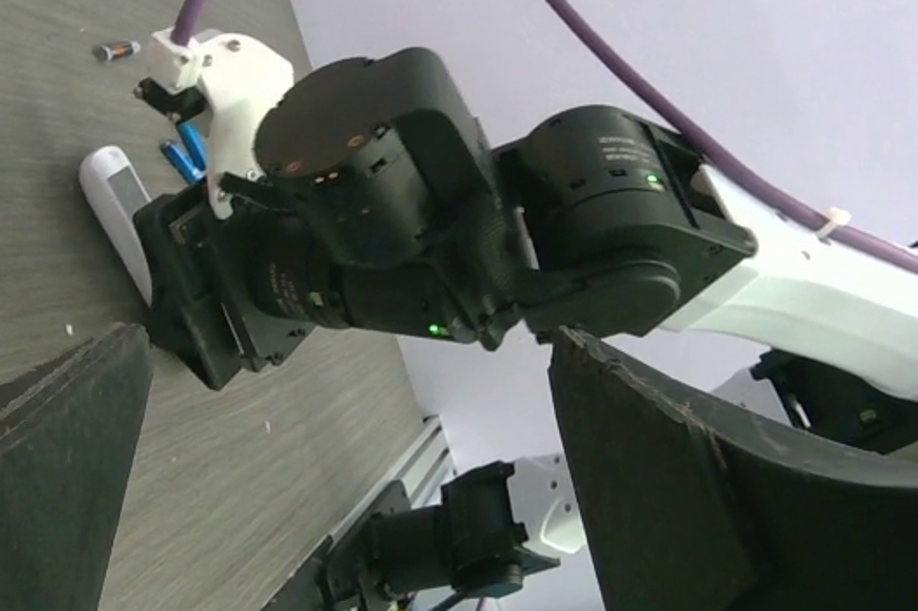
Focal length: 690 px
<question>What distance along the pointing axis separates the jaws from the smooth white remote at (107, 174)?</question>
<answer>roughly 19.1 centimeters</answer>
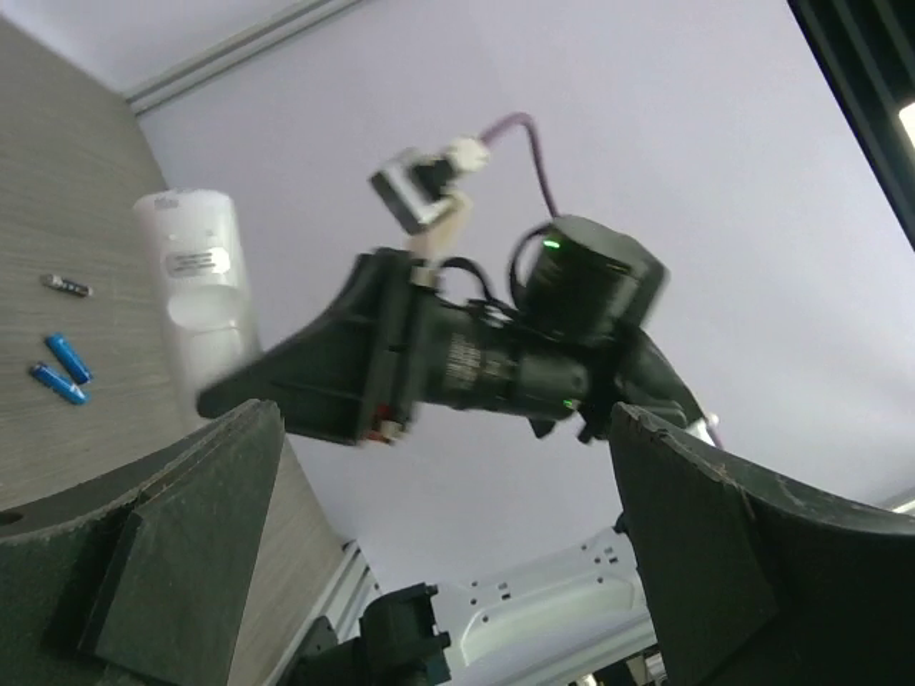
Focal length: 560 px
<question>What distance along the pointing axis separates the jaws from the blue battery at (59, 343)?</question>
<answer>roughly 19.1 centimeters</answer>
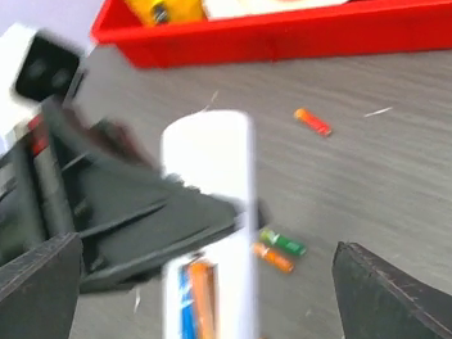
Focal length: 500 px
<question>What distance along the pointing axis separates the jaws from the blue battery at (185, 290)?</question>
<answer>roughly 3.1 centimeters</answer>
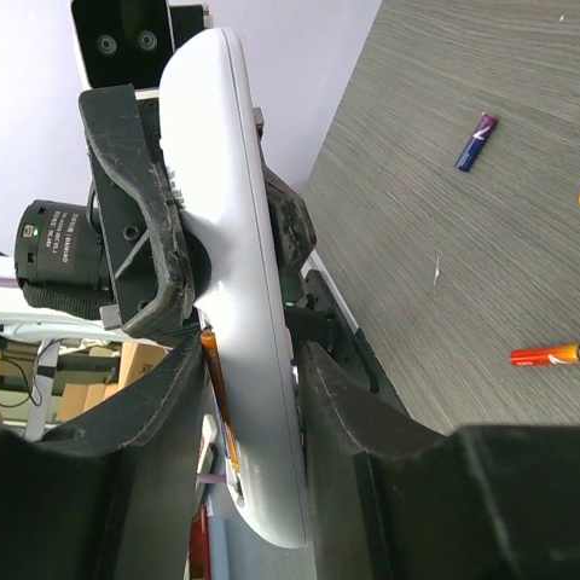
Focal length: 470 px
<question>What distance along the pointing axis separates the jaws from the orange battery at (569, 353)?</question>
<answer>roughly 5.4 centimeters</answer>
